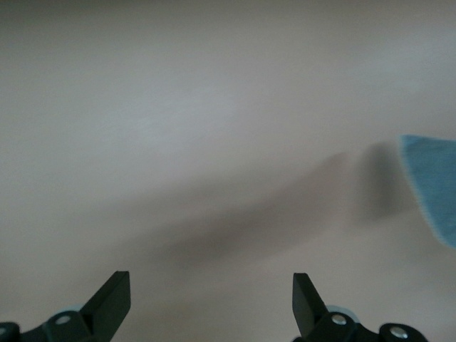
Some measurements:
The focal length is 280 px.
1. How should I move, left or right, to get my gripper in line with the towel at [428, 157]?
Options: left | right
right
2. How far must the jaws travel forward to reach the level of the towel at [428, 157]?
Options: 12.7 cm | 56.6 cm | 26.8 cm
26.8 cm
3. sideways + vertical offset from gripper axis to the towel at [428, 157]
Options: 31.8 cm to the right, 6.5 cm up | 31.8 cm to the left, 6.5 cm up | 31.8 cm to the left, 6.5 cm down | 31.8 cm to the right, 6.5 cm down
31.8 cm to the right, 6.5 cm up
